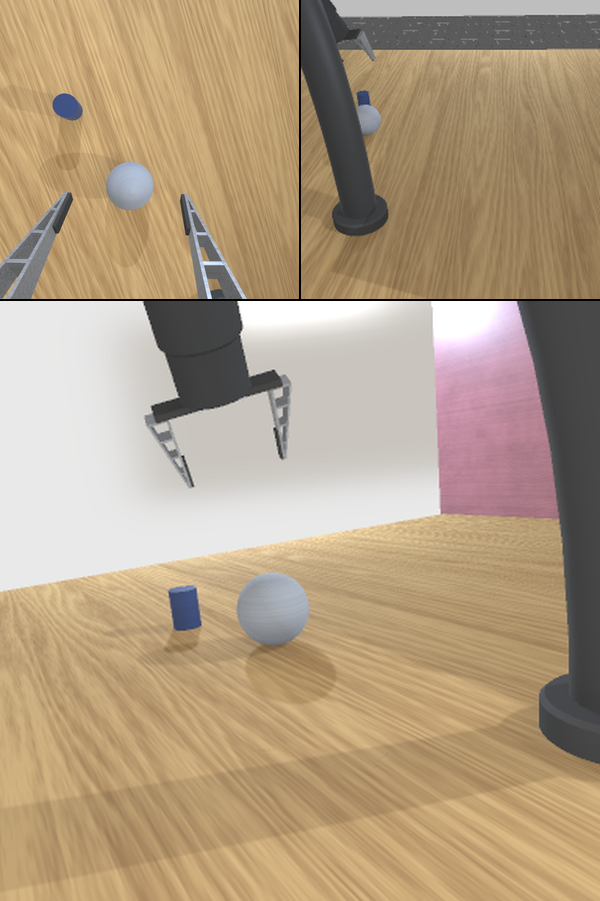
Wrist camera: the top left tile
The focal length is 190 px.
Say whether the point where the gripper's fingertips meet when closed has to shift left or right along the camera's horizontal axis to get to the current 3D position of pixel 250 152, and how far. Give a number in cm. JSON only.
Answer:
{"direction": "right", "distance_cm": 19.9}

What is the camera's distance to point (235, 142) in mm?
340

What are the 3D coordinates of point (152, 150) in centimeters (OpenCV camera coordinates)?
(0.4, 0.2, 31.1)

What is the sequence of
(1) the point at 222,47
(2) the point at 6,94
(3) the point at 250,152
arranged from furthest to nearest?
(3) the point at 250,152, (1) the point at 222,47, (2) the point at 6,94

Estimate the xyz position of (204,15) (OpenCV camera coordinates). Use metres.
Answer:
(0.090, -0.220, 0.315)

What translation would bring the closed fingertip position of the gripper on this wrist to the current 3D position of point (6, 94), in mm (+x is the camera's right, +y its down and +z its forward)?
(-180, -112, 119)

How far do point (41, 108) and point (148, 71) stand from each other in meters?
0.167

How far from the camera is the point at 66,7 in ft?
0.897

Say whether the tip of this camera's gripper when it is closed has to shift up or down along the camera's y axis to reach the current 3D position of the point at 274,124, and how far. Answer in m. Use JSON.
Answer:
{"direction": "up", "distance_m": 0.081}

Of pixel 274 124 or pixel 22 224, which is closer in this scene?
pixel 22 224

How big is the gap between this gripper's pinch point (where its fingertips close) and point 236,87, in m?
0.290

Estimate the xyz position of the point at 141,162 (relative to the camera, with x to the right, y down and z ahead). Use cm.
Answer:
(-1.2, 2.2, 30.9)

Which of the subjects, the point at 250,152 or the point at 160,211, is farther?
the point at 250,152

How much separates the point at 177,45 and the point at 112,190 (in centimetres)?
24.6

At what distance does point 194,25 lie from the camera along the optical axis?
31.3 cm

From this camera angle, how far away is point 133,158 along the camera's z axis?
30.6 cm

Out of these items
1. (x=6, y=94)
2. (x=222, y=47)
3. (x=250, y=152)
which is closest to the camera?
(x=6, y=94)

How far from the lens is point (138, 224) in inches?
12.35

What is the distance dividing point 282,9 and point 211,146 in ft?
0.910

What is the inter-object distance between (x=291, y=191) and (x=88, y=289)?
0.401m

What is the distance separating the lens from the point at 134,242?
31.4 cm

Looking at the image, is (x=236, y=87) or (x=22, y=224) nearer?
(x=22, y=224)

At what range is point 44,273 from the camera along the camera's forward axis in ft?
0.948

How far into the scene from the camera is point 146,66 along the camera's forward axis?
30.1 centimetres

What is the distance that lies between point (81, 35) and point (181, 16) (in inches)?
6.27

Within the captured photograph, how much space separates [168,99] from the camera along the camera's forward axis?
1.021 feet

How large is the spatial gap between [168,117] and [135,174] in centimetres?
11.8
